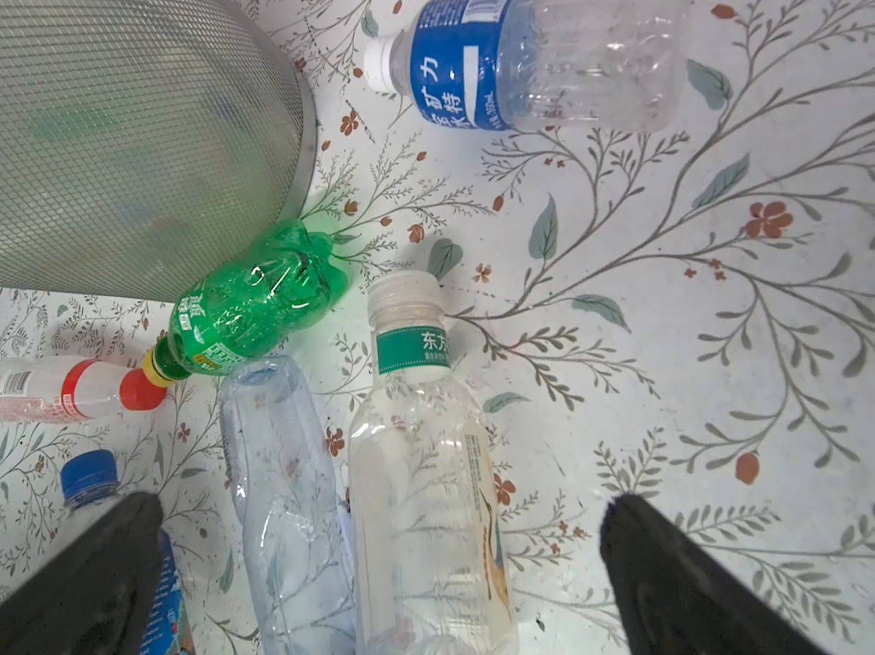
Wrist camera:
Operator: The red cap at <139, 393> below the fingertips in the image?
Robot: No.
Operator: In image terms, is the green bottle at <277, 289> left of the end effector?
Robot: Yes.
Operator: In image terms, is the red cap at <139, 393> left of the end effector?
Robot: Yes.
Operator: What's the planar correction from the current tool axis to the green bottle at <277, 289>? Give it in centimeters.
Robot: 6.6 cm to the left; 5.0 cm down.
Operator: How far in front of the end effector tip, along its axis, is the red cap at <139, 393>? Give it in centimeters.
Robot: 21.8 cm.
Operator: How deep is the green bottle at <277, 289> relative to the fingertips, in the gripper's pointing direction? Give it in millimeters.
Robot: 177 mm.
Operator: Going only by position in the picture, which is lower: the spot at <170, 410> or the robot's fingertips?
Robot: The robot's fingertips.
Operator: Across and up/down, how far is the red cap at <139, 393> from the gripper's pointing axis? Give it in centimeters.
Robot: 19.6 cm to the left; 16.2 cm down.
